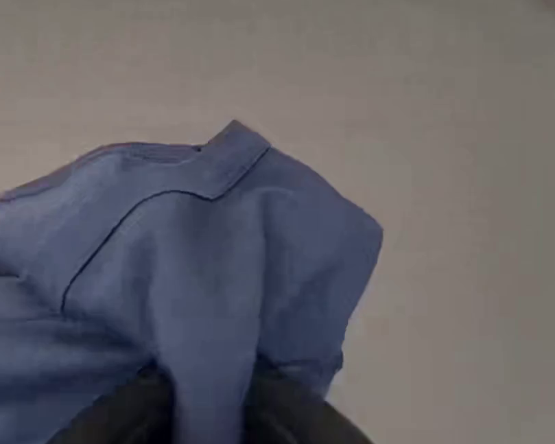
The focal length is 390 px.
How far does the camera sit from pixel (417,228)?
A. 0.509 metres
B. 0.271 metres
B

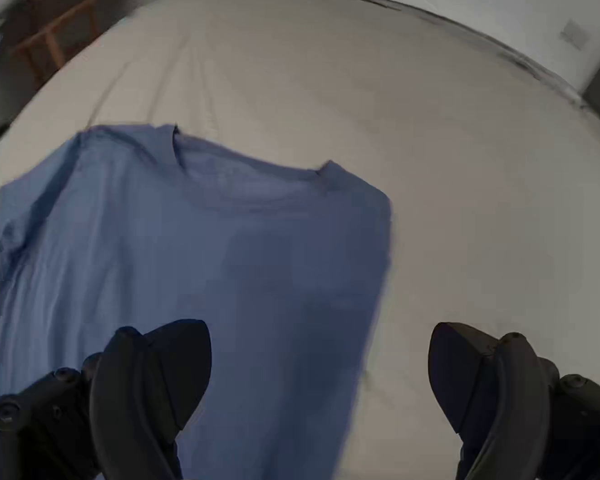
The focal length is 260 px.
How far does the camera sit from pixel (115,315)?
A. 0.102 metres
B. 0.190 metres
B

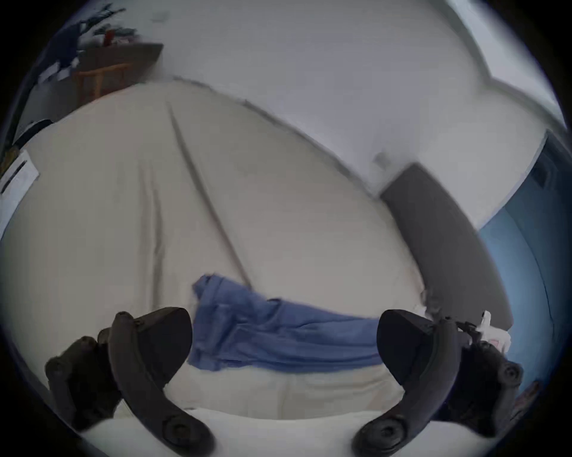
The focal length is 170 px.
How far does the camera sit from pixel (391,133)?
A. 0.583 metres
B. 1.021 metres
B

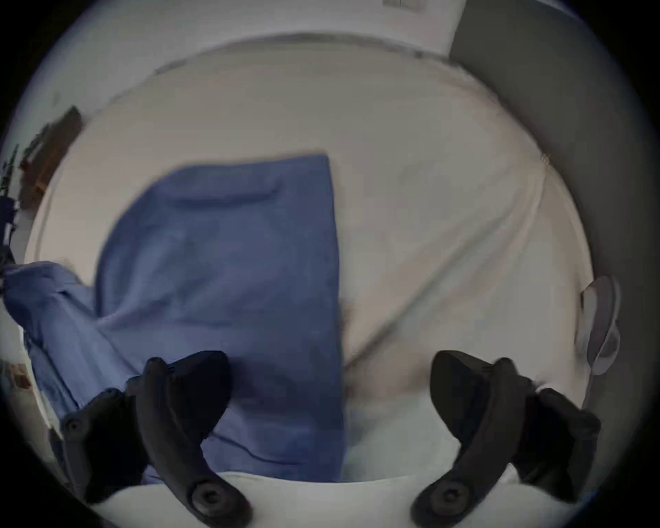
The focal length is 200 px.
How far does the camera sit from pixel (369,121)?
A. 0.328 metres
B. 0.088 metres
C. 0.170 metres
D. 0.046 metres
C

